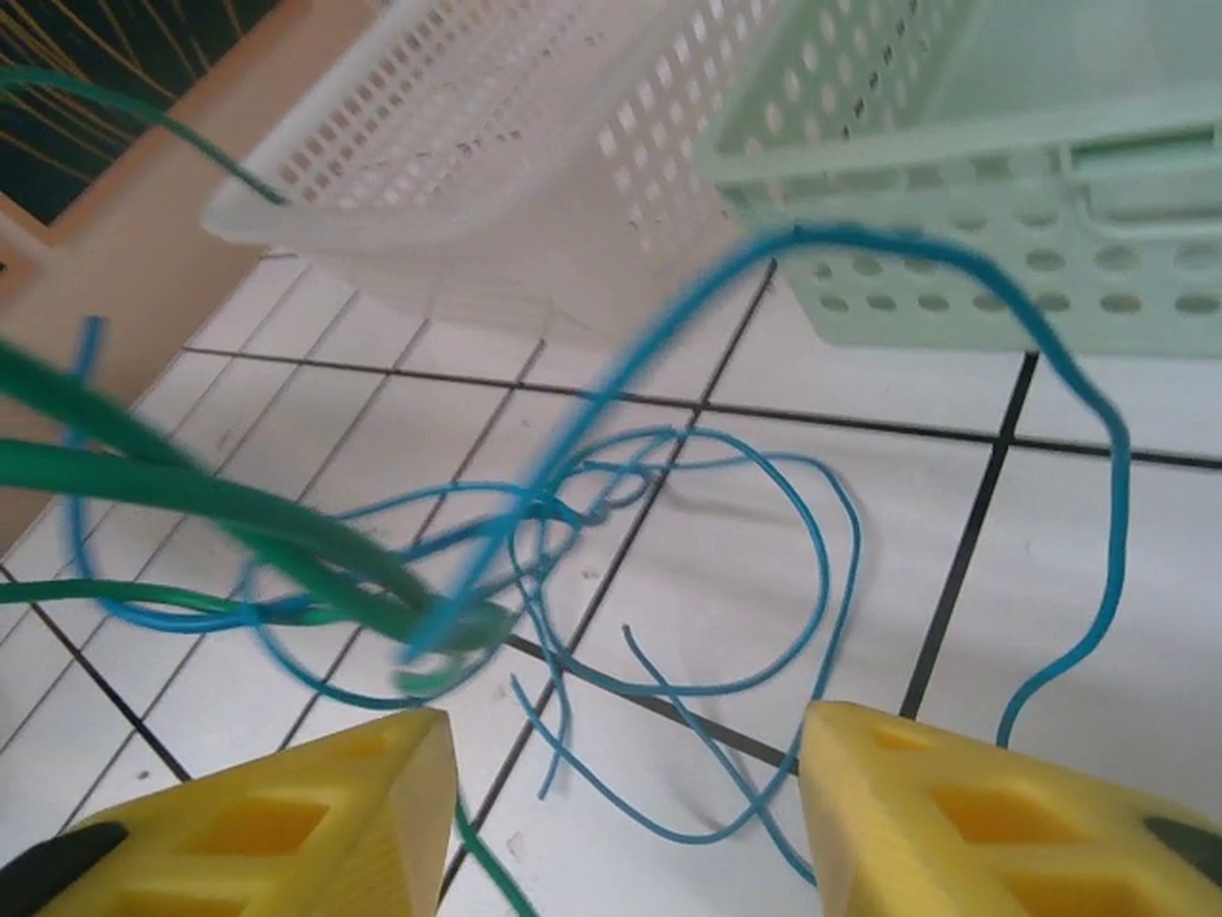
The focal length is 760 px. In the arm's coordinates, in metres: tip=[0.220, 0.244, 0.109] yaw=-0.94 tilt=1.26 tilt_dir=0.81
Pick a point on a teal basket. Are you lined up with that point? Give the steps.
Teal basket: pixel (1037, 132)
Where the gripper would land, going straight down: (861, 910)
Offset right in the picture ≈ 0.086 m
Offset up in the picture ≈ 0.106 m
Picture right, in the arm's axes = (cos(yaw), sin(yaw)) = (cos(-0.94), sin(-0.94)) = (0.590, -0.808)
Picture up, in the arm's axes = (-sin(yaw), cos(yaw)) = (0.808, 0.590)
Move = offset right × picture right + offset up × picture up = 0.086 × (0.590, -0.808) + 0.106 × (0.808, 0.590) = (0.136, -0.007) m
New position = tip + move = (0.220, 0.244) + (0.136, -0.007) = (0.356, 0.237) m
Distance to move = √(0.136² + (-0.007)²) = 0.136 m
Lined up (within 0.02 m)? 0.136 ≥ 0.02, so no
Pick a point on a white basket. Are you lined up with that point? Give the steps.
White basket: pixel (485, 167)
Where the gripper would land, going straight down: (861, 910)
Offset right in the picture ≈ -0.116 m
Offset up in the picture ≈ 0.384 m
Picture right, in the arm's axes = (cos(yaw), sin(yaw)) = (cos(-0.94), sin(-0.94)) = (0.590, -0.808)
Picture up, in the arm's axes = (-sin(yaw), cos(yaw)) = (0.808, 0.590)
Move = offset right × picture right + offset up × picture up = -0.116 × (0.590, -0.808) + 0.384 × (0.808, 0.590) = (0.242, 0.320) m
New position = tip + move = (0.220, 0.244) + (0.242, 0.320) = (0.462, 0.564) m
Distance to move = √(0.242² + 0.320²) = 0.401 m
Lined up (within 0.02 m)? 0.401 ≥ 0.02, so no
